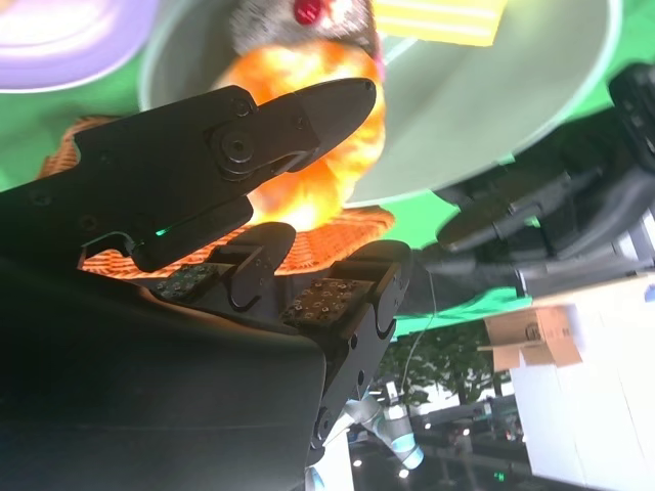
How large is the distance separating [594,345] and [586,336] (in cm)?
5.6

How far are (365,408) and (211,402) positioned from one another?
166.6 cm

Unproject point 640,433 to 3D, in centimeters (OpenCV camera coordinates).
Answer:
(154.9, 95.0, 198.3)

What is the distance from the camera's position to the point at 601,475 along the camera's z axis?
2163mm

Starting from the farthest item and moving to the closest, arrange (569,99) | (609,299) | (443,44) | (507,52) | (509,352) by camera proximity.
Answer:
(509,352) → (609,299) → (443,44) → (507,52) → (569,99)

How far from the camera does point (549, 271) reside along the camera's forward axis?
2.085m

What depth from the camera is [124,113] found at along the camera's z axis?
29.0cm

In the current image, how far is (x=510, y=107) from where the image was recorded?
9.07 inches

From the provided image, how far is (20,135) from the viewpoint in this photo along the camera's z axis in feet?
0.988

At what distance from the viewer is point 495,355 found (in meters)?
2.351

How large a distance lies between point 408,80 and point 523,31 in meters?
0.082

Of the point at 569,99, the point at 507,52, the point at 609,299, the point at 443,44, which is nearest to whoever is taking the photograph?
the point at 569,99

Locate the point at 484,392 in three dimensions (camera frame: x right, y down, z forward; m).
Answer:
(1.729, 1.677, 4.485)

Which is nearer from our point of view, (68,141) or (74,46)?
(74,46)

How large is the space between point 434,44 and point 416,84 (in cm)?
2.7

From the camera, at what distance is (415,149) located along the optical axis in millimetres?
276

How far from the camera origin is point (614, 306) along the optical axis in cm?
203.2

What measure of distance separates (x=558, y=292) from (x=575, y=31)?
7.172 ft

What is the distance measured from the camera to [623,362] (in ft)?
6.640

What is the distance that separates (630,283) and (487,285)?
89.6cm

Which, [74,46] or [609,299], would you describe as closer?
[74,46]

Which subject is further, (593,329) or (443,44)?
(593,329)

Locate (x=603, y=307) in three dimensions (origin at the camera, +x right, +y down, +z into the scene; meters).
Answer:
(1.428, 0.332, 2.075)
